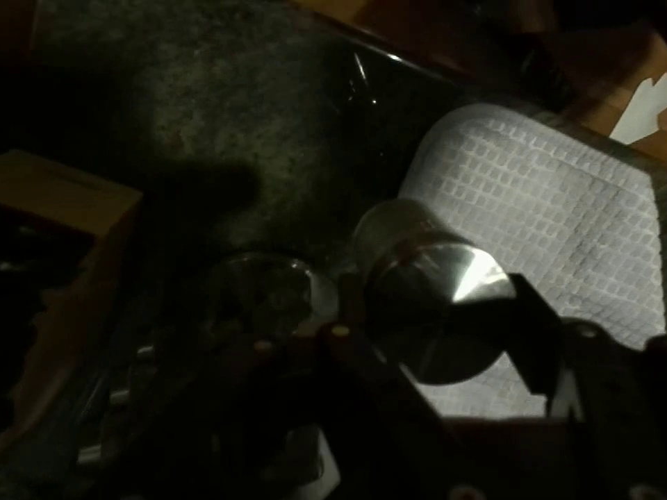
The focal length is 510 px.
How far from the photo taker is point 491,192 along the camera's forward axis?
0.470 meters

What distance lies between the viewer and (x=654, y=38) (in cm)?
131.5

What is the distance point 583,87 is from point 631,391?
1.452m

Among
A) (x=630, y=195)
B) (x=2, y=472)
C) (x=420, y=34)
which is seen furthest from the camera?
(x=420, y=34)

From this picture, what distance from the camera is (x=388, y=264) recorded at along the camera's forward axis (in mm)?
152

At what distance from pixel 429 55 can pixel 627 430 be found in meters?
1.338

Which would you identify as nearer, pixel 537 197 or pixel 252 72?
pixel 252 72

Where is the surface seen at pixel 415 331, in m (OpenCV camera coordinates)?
(0.025, 0.025, 0.154)

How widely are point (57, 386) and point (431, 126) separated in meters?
0.355

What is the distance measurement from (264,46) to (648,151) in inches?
53.07

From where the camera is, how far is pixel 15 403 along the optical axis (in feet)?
0.902

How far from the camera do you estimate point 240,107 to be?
43.5 cm

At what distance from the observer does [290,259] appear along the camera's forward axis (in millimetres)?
482

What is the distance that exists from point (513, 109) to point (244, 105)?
0.234m

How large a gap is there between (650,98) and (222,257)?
4.421 feet

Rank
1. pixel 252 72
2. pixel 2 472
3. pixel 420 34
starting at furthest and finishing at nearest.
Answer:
pixel 420 34
pixel 2 472
pixel 252 72

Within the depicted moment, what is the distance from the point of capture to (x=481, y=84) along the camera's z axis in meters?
0.448

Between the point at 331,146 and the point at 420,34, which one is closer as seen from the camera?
the point at 331,146

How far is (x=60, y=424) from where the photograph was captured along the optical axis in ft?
1.777

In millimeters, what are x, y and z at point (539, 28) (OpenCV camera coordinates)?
(414, -445, 1025)

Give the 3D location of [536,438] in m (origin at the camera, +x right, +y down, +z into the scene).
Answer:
(0.036, 0.034, 0.091)

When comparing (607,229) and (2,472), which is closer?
(607,229)

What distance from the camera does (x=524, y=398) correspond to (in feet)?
1.839
